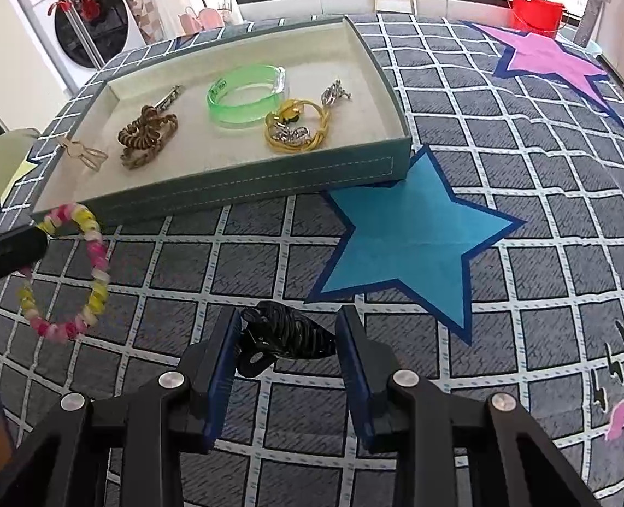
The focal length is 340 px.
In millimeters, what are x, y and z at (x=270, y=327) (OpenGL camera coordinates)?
(-13, -24, -108)

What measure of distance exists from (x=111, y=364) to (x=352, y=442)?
0.464ft

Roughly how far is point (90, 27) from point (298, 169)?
1.692 m

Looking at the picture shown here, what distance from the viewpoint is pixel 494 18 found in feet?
4.491

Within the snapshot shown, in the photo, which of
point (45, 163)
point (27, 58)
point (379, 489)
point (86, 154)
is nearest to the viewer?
point (379, 489)

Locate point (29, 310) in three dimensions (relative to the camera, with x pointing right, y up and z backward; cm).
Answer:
(-14.1, -3.2, -12.3)

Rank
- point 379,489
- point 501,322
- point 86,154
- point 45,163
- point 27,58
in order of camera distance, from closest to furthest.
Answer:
point 379,489 < point 501,322 < point 86,154 < point 45,163 < point 27,58

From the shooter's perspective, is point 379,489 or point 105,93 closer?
point 379,489

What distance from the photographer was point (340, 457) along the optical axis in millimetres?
134

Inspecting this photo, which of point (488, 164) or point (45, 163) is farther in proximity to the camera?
point (45, 163)

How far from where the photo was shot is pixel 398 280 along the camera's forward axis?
6.90 inches

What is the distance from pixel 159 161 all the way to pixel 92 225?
5.05 inches

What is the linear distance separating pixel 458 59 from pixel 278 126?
21.4cm

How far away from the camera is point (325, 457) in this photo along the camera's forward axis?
0.440ft

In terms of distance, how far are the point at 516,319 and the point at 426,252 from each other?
2.55 inches

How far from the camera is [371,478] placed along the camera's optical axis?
0.126 m

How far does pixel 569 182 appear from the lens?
0.622 feet

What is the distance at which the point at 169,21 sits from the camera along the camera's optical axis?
4.838ft

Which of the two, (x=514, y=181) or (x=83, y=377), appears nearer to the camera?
(x=83, y=377)

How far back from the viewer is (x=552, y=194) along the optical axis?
18.6cm

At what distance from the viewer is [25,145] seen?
474 mm

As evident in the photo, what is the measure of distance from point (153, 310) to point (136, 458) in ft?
0.483

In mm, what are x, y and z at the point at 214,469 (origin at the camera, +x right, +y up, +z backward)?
(-45, -106, -134)
